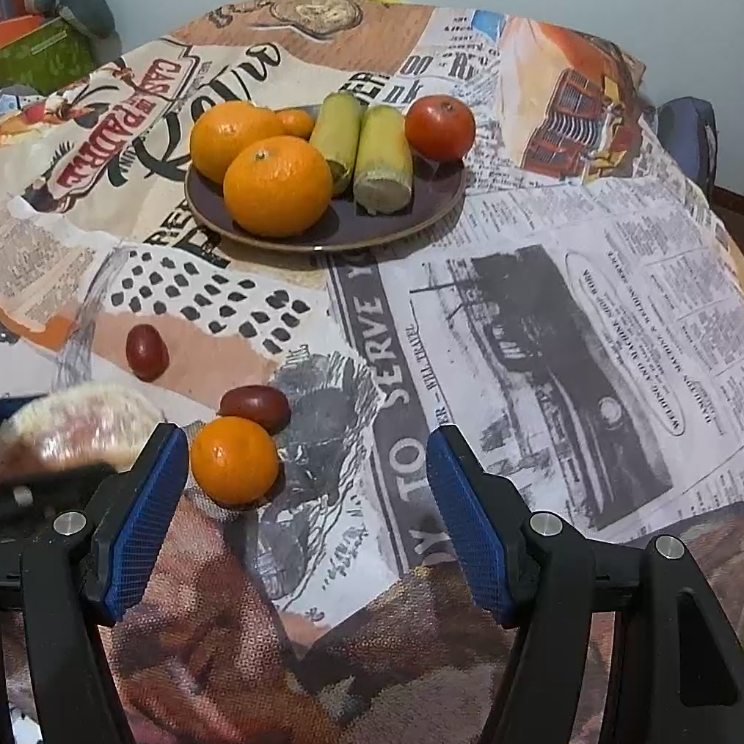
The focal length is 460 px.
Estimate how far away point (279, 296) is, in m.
0.244
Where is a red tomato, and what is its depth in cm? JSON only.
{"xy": [440, 129], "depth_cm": 26.9}
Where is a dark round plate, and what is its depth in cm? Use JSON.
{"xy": [436, 196], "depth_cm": 27.6}
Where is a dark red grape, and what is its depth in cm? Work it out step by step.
Position in the image: (254, 406)
Edges: (226, 393), (290, 417)
Span in the image = √((290 - 226)² + (417 - 393)²) = 68 px
Actual span ≈ 2.9 cm
Depth = focal length · actual span / span in the image = 460 · 2.9 / 68 = 19.6 cm
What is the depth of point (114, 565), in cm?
6.8
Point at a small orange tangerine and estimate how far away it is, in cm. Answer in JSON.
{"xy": [233, 459], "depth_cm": 15.8}
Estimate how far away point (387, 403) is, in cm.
20.4
